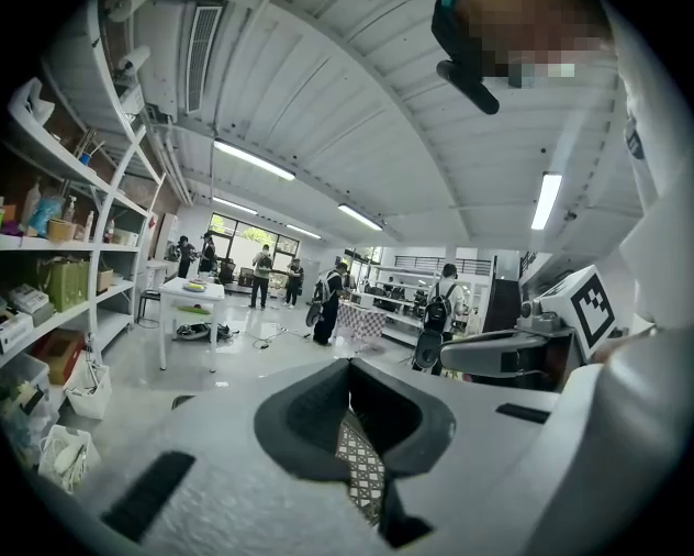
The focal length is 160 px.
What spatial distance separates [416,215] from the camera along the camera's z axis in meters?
3.215

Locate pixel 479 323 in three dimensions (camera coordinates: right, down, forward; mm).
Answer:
(4420, 1529, 4576)

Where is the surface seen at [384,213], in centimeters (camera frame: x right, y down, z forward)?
(85.8, -146.0, 356.4)

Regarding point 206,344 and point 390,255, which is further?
point 390,255

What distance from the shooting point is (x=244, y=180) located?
3.033 metres

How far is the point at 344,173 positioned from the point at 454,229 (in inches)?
104.16

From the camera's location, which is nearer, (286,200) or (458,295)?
(458,295)

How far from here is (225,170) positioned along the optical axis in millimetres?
2656

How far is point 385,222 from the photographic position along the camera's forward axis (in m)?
3.894

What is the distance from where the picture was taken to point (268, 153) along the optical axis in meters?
2.083

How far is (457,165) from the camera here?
1631mm

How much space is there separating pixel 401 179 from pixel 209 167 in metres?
3.860

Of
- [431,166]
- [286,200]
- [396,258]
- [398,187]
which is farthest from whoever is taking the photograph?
[396,258]

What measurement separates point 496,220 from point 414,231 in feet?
6.327

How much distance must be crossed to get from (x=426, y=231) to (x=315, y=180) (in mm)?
2820

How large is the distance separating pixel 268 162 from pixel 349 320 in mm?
2876

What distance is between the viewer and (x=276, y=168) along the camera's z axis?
1.947 metres

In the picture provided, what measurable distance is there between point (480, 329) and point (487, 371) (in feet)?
19.908

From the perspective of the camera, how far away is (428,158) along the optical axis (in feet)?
4.884

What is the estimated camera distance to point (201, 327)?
179.8cm

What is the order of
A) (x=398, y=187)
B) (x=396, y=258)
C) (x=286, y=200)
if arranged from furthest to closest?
(x=396, y=258)
(x=286, y=200)
(x=398, y=187)

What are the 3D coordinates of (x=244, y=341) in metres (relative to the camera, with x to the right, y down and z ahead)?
(-1.516, 0.936, 2.134)

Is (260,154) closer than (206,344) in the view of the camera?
No
